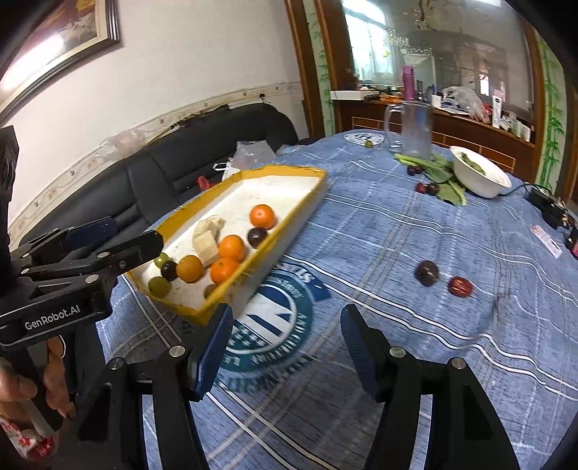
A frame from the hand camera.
lens-to-dark plum @ (426, 273) distance = 0.192 m
which farther point (167, 268) vs the red fruit @ (461, 286) = point (167, 268)
point (415, 214) or point (175, 181) nearer camera = point (415, 214)
point (178, 174) camera distance = 0.950 m
point (400, 216) camera depth = 0.289 m
point (220, 131) depth value = 1.047 m
point (229, 135) depth value = 1.079 m
